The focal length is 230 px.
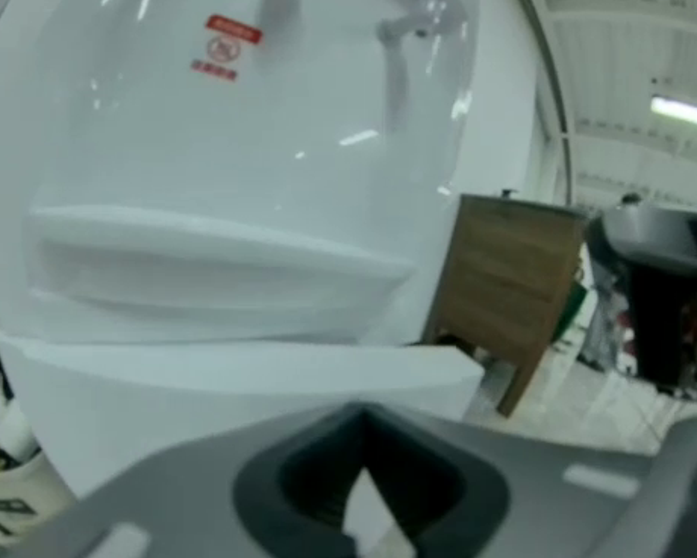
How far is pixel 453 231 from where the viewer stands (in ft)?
2.878

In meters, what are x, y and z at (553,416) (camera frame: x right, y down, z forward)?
(0.864, 0.576, 0.660)

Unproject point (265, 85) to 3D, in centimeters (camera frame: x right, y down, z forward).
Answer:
(-5.4, -12.5, 12.0)

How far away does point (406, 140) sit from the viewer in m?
0.190

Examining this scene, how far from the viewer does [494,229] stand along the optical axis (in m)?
0.745

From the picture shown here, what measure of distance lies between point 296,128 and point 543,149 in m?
3.735

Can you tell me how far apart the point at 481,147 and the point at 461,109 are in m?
0.921

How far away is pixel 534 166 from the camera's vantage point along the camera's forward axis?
2097mm

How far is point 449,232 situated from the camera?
88.0 centimetres

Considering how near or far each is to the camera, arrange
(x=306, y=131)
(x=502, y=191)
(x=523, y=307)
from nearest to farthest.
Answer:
(x=306, y=131)
(x=523, y=307)
(x=502, y=191)

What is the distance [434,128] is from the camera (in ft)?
0.626

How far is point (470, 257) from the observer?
0.820 meters

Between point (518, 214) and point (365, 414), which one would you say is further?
point (518, 214)

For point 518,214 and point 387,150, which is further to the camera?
point 518,214

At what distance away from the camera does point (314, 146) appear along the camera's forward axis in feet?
0.494

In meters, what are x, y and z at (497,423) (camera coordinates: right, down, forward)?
(0.523, 0.509, 0.625)

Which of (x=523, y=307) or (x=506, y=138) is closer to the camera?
(x=523, y=307)

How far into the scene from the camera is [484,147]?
2.875 feet

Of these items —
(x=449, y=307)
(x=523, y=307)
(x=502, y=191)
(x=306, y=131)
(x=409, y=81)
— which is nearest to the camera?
(x=306, y=131)

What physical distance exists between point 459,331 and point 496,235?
39.7 centimetres

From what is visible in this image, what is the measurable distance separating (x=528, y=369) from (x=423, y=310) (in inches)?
18.36

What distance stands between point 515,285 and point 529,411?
54.4 cm

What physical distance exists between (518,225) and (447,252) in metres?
0.304
